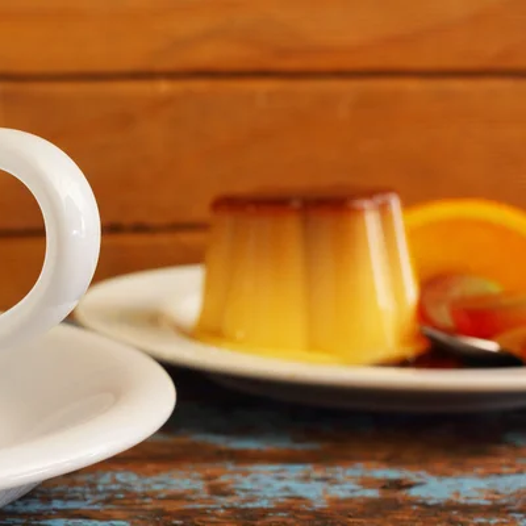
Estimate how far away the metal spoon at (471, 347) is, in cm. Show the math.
Edge pixels: (427, 338), (521, 360)
True span parallel to the image plane ≈ 2.7 cm
Span in the image = √((521 − 427)² + (360 − 338)²) = 97 px
Focal length ≈ 2040 px
Distance from the camera = focal length × true span / span in the image = 2040 × 2.7 / 97 = 56.8 cm
